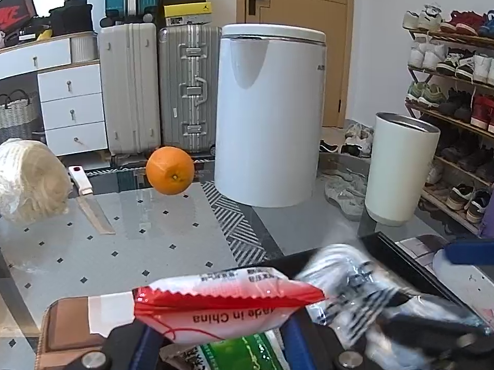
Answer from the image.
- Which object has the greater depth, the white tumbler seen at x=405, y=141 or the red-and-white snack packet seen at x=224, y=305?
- My answer is the white tumbler.
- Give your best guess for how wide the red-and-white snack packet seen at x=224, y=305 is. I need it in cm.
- It's about 2.2 cm across.
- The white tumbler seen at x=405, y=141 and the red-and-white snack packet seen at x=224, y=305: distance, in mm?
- 309 mm or so.
